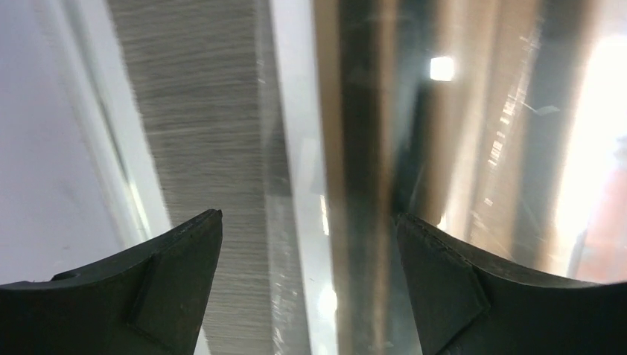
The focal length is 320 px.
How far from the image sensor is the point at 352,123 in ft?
0.48

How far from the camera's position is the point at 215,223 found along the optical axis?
0.14m

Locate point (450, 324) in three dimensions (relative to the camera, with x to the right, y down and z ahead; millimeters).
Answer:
(39, 42, 92)

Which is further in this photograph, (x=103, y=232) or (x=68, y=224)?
(x=103, y=232)

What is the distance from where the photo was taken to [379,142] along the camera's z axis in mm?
146

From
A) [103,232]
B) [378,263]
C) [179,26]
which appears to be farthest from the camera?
[103,232]

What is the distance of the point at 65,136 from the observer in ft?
0.63

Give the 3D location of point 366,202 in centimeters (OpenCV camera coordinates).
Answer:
(2.6, 1.2, 15.8)

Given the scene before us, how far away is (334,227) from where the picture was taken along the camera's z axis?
0.17 meters

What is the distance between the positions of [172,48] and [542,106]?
16.2cm

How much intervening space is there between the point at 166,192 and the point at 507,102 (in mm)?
174

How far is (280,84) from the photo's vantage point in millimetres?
146

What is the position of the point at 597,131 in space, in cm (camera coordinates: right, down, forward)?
(11.3, -1.8, 12.7)

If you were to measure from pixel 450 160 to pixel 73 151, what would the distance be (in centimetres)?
24.0

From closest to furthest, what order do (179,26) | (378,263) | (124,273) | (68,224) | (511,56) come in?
1. (124,273)
2. (511,56)
3. (179,26)
4. (378,263)
5. (68,224)

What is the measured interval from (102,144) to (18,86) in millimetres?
55

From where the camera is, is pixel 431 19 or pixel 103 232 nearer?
pixel 431 19

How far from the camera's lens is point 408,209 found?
0.509 feet

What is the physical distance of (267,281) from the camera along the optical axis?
0.19m

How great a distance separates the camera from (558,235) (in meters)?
0.14

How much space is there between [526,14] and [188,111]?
14.9 centimetres

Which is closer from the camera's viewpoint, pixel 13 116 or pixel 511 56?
pixel 511 56

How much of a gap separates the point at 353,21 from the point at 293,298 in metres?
0.15
